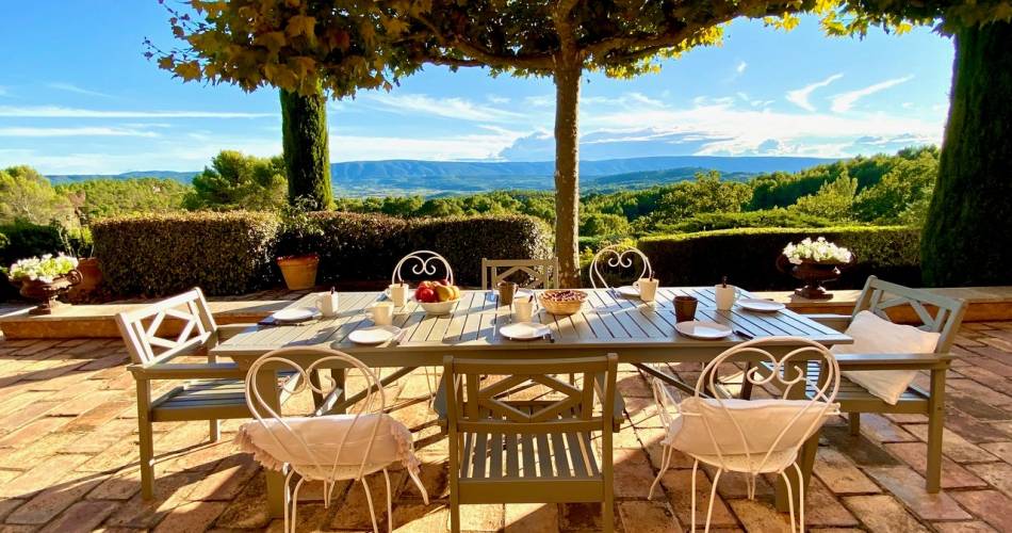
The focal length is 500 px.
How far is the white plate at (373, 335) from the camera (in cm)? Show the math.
Edge pixels: (347, 336), (399, 335)
Actual size ~ 20.1 cm
Size in pixels = sqrt((399 - 347)**2 + (336 - 335)**2) = 52 px
Distance from the camera = focal length * actual size / size in pixels = 500 * 20.1 / 52 = 193.3 cm
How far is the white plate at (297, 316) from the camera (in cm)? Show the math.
Edge pixels: (270, 315), (318, 315)
Actual size ~ 21.9 cm
Size in pixels = 318 - 270 = 48 px
Distance from the camera = focal length * actual size / size in pixels = 500 * 21.9 / 48 = 228.1 cm
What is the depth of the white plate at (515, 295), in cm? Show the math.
Edge pixels: (491, 294), (534, 293)
Actual size ~ 23.3 cm
Size in pixels = sqrt((534 - 491)**2 + (294 - 293)**2) = 43 px
Distance from the camera = focal length * actual size / size in pixels = 500 * 23.3 / 43 = 270.9 cm
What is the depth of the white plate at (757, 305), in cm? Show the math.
Edge pixels: (738, 305), (785, 306)
Actual size ~ 22.2 cm
Size in pixels = sqrt((785 - 738)**2 + (306 - 305)**2) = 47 px
Distance from the camera = focal length * actual size / size in pixels = 500 * 22.2 / 47 = 236.2 cm
